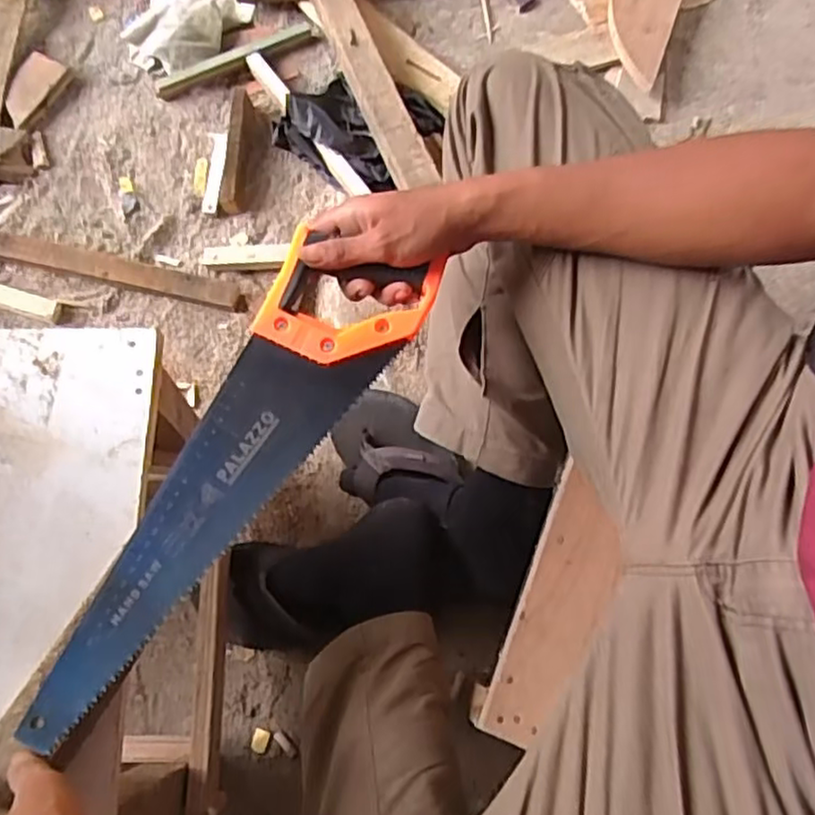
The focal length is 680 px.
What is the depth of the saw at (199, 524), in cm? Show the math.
Edge pixels: (313, 233), (22, 747)
Physical size ≈ 41.6 cm
Size in the image = √((313 − 22)² + (747 − 233)²) = 591 px
Depth = focal length × physical size / size in the image = 680 × 41.6 / 591 = 47.9 cm
